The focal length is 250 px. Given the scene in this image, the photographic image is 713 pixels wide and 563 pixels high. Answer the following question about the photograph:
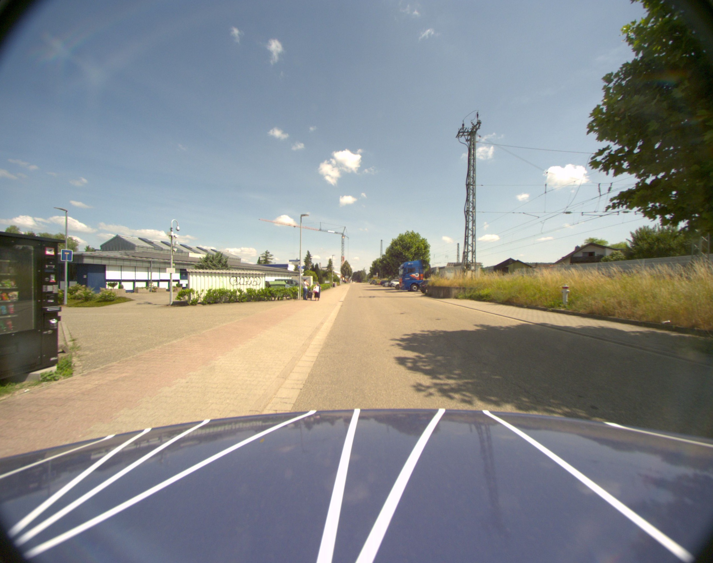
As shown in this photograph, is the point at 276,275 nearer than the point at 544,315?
No

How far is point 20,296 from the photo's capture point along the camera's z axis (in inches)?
135

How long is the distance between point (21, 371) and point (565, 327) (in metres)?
12.5

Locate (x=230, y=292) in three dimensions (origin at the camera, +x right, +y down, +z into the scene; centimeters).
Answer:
(-822, 55, 1618)

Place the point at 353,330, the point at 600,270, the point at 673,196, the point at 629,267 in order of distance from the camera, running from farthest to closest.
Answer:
1. the point at 600,270
2. the point at 629,267
3. the point at 353,330
4. the point at 673,196

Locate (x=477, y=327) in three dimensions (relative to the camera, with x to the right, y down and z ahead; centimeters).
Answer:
(416, 152, 874)

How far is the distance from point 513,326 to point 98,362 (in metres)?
11.1

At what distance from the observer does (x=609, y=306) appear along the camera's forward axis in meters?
8.67

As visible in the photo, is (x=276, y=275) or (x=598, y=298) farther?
(x=276, y=275)

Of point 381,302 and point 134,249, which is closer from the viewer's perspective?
point 381,302

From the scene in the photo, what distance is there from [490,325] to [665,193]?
17.8 feet

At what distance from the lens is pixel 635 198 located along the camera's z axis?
5.93 metres

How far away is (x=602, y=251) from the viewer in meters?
51.8

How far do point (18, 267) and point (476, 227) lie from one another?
2266 cm

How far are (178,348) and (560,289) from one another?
50.3 ft

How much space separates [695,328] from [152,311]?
852 inches

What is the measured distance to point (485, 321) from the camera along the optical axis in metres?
9.99

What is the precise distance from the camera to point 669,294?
7.99 m

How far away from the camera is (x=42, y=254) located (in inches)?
144

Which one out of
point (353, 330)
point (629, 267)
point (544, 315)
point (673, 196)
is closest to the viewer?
point (673, 196)

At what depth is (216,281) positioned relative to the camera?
52.6 ft

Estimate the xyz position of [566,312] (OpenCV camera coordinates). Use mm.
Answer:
(8791, 1179, 10536)

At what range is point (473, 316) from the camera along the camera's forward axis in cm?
1139
